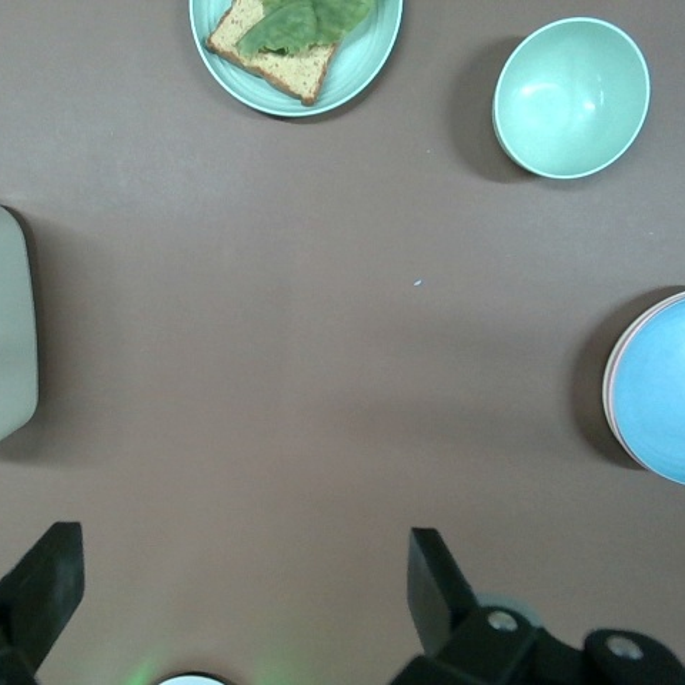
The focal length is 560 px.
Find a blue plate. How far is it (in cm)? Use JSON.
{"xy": [677, 390], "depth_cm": 57.2}
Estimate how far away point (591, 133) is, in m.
0.530
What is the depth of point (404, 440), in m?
0.615
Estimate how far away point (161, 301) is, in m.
0.597
